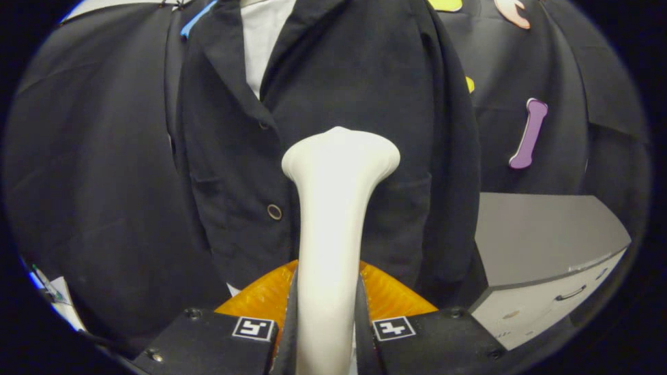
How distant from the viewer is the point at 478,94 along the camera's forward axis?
0.50m

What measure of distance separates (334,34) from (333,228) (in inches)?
9.37

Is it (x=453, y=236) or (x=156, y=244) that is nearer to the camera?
(x=453, y=236)

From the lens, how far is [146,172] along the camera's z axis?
0.67 metres

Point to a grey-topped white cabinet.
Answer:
(541, 267)

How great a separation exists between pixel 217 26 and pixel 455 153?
386 mm

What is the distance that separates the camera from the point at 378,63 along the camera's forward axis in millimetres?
198

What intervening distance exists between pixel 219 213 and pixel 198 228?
0.346 feet

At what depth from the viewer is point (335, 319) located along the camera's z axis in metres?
0.09

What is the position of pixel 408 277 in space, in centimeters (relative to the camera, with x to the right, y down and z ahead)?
(9.8, 13.7, 25.5)

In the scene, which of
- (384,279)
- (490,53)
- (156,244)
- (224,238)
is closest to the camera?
(384,279)

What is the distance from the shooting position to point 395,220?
0.24 meters

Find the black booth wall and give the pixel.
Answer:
[91,165]

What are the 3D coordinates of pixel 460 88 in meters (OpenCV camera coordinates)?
(0.148, -0.127, 0.196)

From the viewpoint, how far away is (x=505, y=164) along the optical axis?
1.904 ft

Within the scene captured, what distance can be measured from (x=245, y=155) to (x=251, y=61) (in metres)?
0.15

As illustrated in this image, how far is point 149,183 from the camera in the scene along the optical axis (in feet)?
2.26

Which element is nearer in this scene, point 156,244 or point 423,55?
point 423,55

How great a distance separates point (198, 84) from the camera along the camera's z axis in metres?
0.23
